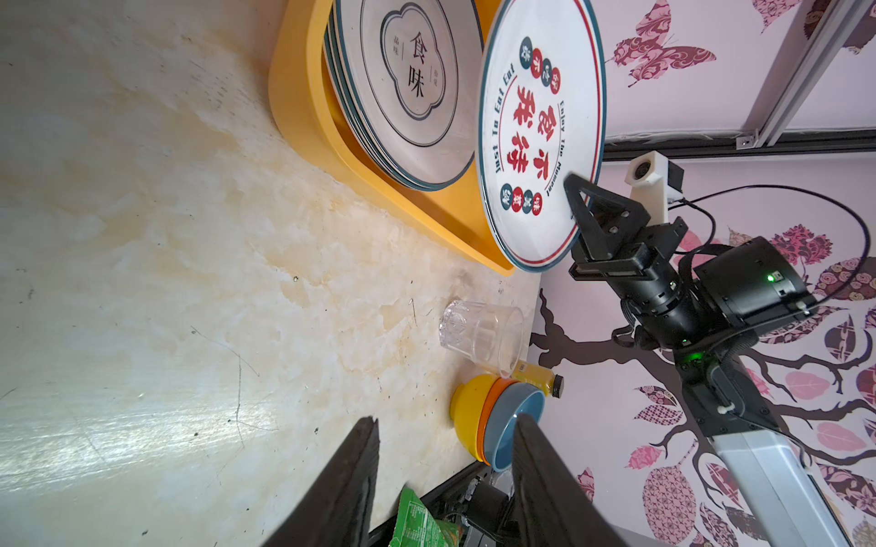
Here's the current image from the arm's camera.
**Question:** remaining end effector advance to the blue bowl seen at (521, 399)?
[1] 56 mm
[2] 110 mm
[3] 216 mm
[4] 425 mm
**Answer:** [3]

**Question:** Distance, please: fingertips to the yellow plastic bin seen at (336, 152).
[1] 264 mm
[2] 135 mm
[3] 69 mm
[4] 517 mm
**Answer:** [2]

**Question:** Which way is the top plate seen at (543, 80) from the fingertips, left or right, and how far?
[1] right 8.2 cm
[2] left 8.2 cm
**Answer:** [1]

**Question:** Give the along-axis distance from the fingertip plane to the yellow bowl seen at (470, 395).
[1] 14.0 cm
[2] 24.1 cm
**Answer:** [2]

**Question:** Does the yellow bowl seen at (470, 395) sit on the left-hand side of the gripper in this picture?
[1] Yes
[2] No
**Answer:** [2]

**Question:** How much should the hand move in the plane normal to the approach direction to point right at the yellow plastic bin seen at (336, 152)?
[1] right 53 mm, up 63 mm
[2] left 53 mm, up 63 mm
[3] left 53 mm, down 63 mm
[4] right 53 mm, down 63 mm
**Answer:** [2]

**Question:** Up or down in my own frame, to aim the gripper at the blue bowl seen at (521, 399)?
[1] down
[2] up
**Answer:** [1]

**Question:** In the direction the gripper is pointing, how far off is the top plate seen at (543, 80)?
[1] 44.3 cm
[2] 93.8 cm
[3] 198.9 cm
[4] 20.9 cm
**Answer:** [4]

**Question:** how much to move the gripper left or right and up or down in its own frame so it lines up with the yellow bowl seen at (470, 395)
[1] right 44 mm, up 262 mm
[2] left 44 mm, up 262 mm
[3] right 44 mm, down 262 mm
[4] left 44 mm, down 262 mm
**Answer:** [3]

